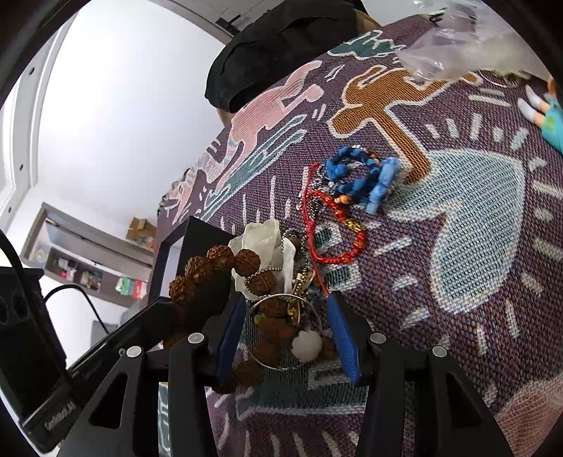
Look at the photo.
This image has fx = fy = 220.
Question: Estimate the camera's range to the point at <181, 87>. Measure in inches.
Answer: 44.8 in or so.

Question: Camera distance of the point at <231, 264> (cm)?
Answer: Roughly 14.2 cm.

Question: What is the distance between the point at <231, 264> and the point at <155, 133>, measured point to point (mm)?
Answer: About 1856 mm.

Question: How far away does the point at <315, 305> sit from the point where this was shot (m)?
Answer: It's roughly 0.141 m from the lens.

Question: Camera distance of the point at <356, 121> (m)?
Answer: Looks like 0.181 m.

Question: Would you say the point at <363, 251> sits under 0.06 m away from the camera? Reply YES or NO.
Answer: NO

